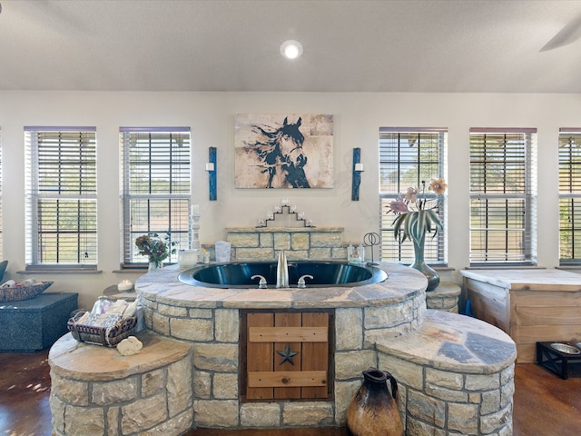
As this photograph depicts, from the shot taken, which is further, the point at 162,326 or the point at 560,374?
the point at 560,374

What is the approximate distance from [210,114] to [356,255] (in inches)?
83.2

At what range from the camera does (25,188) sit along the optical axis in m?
3.20

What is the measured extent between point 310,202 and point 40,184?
114 inches

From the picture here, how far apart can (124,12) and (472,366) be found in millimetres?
3346

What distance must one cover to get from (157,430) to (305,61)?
2.97 m

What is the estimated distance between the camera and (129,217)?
3.33 m

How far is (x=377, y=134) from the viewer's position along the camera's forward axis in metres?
3.28

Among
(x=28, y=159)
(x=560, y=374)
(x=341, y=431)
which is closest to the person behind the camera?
(x=341, y=431)

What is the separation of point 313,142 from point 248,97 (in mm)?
840

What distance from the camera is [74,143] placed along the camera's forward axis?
3275 mm

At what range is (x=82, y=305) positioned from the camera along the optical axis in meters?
3.22

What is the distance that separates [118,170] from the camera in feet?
10.6

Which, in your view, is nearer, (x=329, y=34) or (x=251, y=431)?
(x=251, y=431)

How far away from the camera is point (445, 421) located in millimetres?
1555

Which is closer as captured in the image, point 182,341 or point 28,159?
point 182,341

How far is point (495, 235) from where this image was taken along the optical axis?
3391mm

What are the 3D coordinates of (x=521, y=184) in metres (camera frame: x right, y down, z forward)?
(2.57, -0.37, 3.39)

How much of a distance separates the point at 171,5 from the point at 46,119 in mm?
1948

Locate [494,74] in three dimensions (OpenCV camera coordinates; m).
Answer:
(2.02, -1.42, 3.03)

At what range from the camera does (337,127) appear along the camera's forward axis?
328cm

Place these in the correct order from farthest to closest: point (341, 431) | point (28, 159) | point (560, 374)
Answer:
point (28, 159) → point (560, 374) → point (341, 431)

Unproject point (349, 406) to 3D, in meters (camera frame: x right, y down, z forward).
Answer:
(0.32, 1.03, 1.67)
